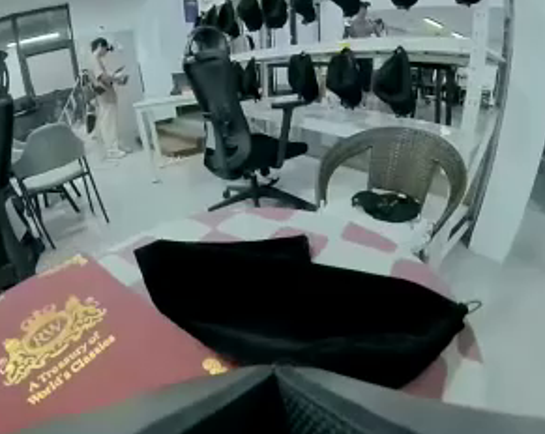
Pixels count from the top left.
**Question:** distance camera the surface at (484, 227)
No need to be exact. Say it as you would aloud.
**Answer:** one hundred thirty-three centimetres

**Question:** Is the surface at (148, 68) more than 300 centimetres from where the picture was taken? Answer yes or no.
**Answer:** yes

**Question:** Assess if the surface at (173, 62) is at a larger distance from the camera than the surface at (459, 174). Answer yes or no.
**Answer:** yes

